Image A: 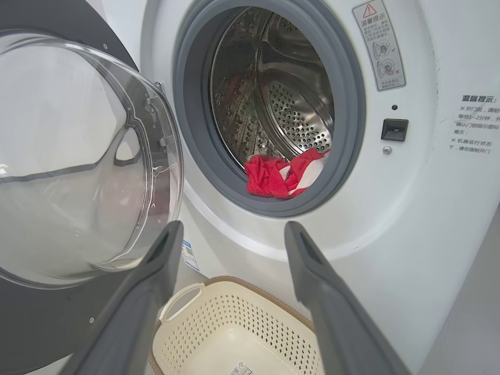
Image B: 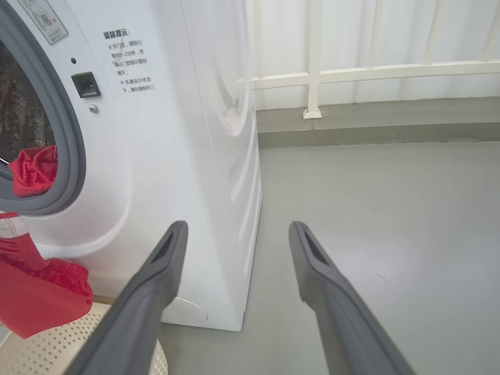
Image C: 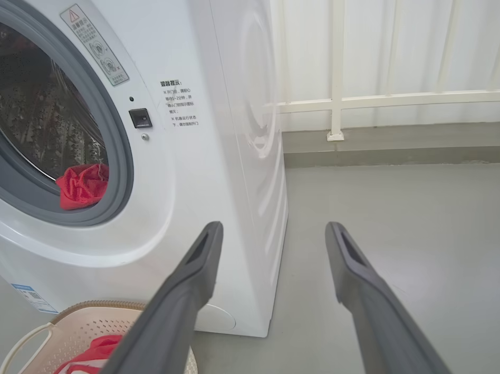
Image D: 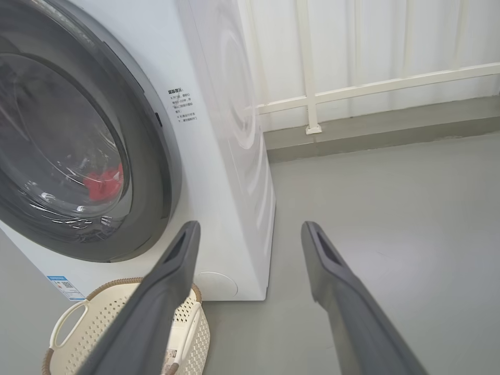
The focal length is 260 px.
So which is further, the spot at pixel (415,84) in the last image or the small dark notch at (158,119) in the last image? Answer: Depth comparison of the spot at pixel (415,84) in the last image and the small dark notch at (158,119) in the last image: the farther is the spot at pixel (415,84) in the last image.
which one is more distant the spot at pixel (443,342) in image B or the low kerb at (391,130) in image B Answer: Comparing the low kerb at (391,130) in image B and the spot at pixel (443,342) in image B, the more distant object is the low kerb at (391,130) in image B.
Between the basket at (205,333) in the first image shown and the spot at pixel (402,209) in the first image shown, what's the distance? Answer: Straight-line distance, the basket at (205,333) in the first image shown to the spot at pixel (402,209) in the first image shown: 0.502 m.
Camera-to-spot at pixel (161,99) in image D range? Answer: The spot at pixel (161,99) in image D is at a depth of 0.380 m.
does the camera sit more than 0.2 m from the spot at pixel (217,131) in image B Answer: Yes.
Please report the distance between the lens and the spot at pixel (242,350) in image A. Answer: Relative to the camera, the spot at pixel (242,350) in image A sits at a depth of 0.550 m.
